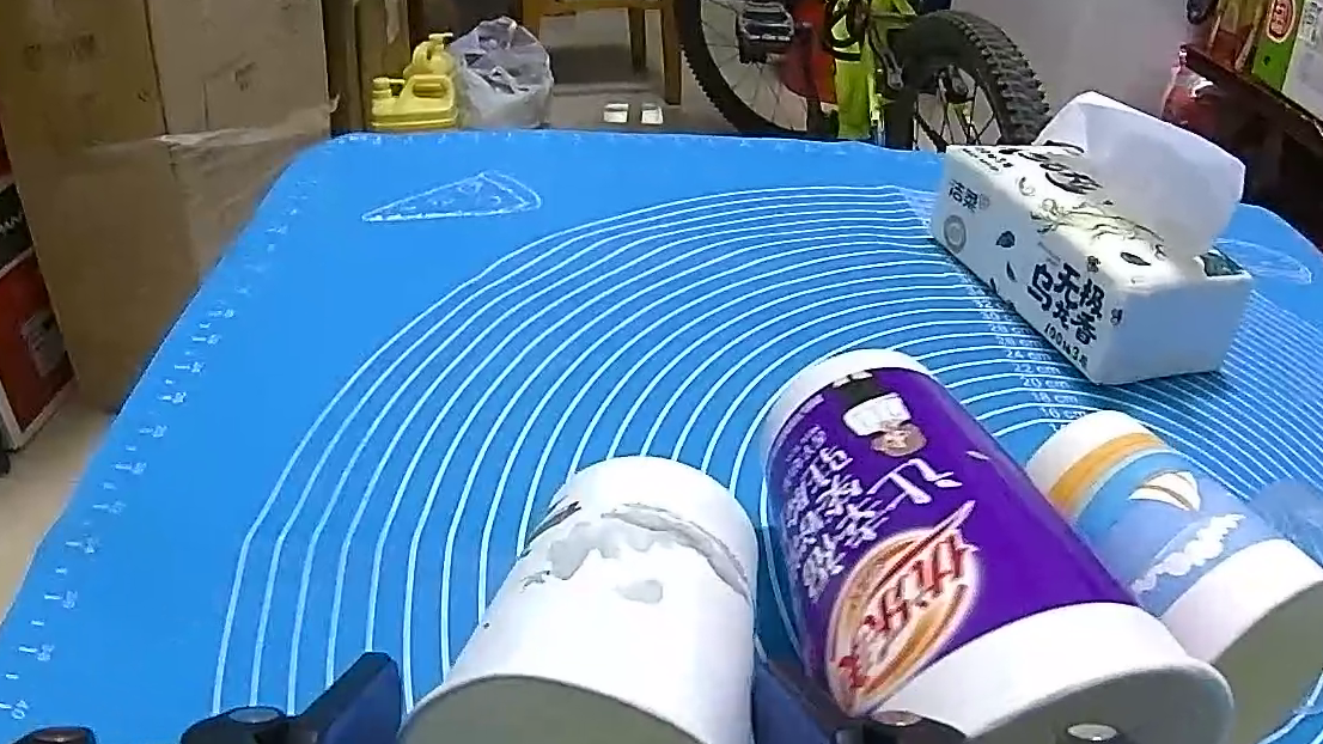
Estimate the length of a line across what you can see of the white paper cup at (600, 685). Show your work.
Real size ≈ 4.6 cm
Edge pixels: (443, 682), (748, 689)
Apparent size = √((748 − 443)² + (689 − 682)²) = 305 px
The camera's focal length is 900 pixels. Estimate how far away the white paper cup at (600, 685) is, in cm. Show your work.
Distance from the camera = focal length × real size / apparent size = 900 × 4.6 / 305 = 13.6 cm
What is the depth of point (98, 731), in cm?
18.9
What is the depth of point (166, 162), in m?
0.78
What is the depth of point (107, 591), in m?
0.22
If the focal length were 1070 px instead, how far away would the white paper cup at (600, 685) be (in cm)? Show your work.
Distance from the camera = focal length × real size / apparent size = 1070 × 4.6 / 305 = 16.1 cm
